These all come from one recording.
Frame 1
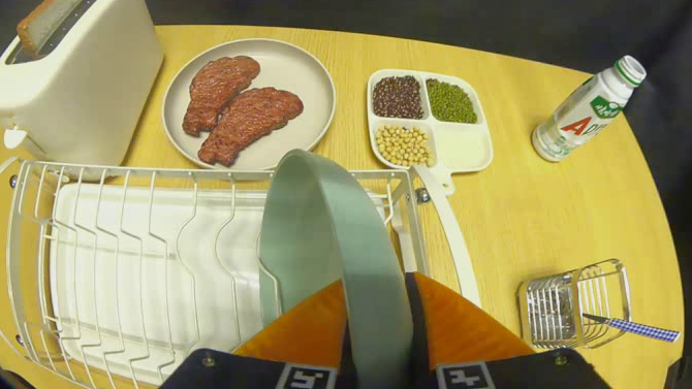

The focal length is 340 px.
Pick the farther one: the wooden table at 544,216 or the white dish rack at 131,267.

wooden table

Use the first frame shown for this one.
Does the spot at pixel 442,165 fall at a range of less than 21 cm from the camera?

No

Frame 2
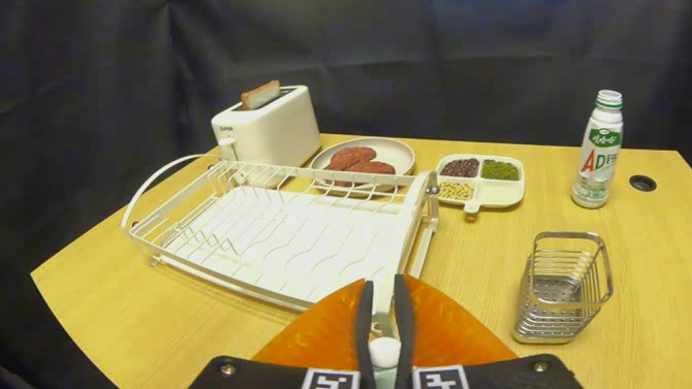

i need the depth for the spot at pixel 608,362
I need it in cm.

21.0

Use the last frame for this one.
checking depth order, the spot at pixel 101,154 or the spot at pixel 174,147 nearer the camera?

spot at pixel 101,154

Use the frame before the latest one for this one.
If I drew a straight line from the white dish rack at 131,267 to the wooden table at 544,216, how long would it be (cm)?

47.1

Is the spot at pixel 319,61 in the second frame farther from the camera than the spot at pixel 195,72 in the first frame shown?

Yes

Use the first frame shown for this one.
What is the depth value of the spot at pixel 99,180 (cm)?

29.0

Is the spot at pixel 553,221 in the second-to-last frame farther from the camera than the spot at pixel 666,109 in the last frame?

No

